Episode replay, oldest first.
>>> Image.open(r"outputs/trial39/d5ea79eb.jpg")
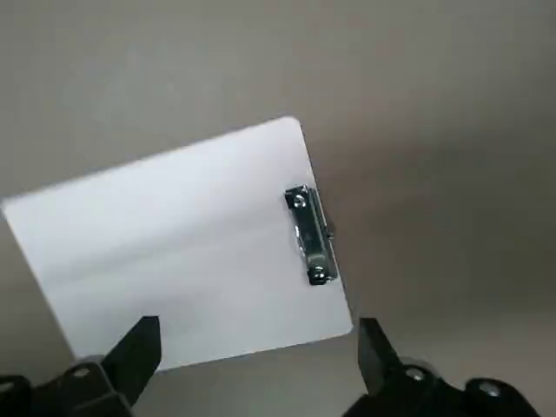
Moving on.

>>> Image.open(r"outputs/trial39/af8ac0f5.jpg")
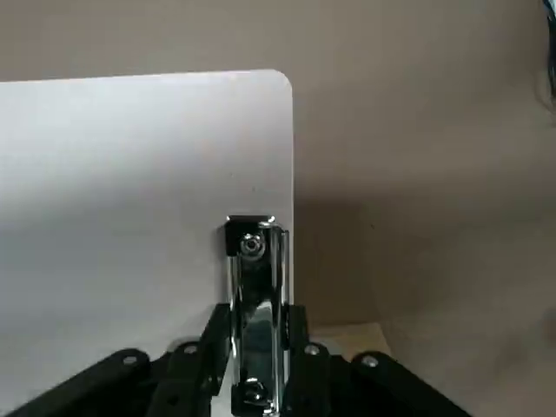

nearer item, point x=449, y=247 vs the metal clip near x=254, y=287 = The metal clip near x=254, y=287
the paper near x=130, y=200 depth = 164 millimeters
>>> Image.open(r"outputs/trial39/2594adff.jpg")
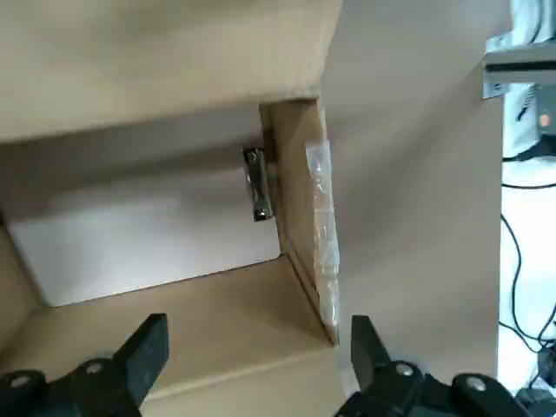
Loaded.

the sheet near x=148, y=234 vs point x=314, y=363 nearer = Point x=314, y=363
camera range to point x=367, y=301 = 556 millimeters
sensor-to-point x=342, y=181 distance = 469 millimeters
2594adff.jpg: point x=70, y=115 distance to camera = 220 millimeters
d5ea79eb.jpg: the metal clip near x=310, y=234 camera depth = 308 millimeters
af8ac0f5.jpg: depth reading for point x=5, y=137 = 157 millimeters
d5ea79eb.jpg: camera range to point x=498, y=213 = 303 millimeters
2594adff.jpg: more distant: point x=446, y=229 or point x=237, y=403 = Point x=446, y=229
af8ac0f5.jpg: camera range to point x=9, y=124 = 156 millimeters
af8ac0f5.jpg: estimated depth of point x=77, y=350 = 179 millimeters
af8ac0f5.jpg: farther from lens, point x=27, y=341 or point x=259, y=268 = Point x=27, y=341
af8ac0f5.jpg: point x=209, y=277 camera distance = 160 millimeters
